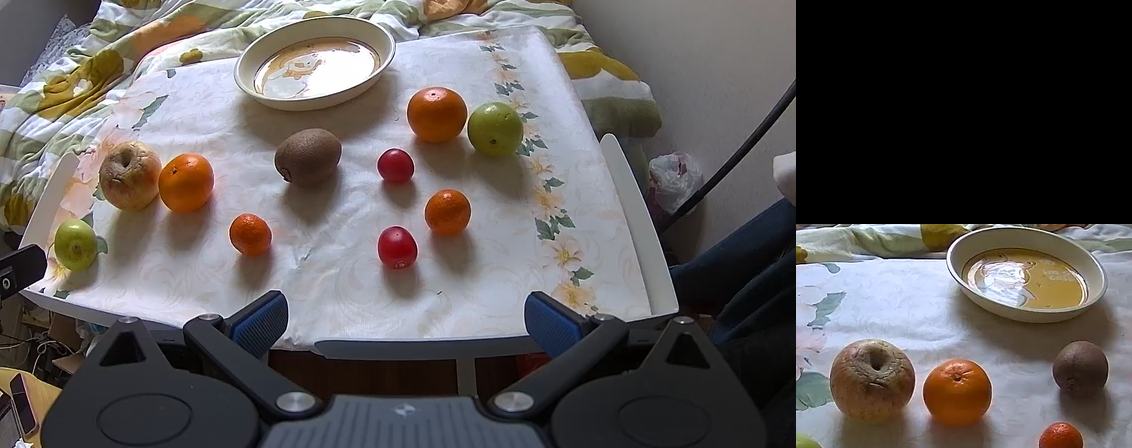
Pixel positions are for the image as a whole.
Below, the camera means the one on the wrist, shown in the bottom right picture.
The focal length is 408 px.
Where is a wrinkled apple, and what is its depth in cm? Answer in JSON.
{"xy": [872, 381], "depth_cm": 30.9}
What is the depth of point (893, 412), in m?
0.323
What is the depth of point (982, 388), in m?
0.322
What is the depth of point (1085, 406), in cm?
34.7
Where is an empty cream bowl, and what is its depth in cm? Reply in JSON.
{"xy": [1026, 279], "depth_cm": 48.6}
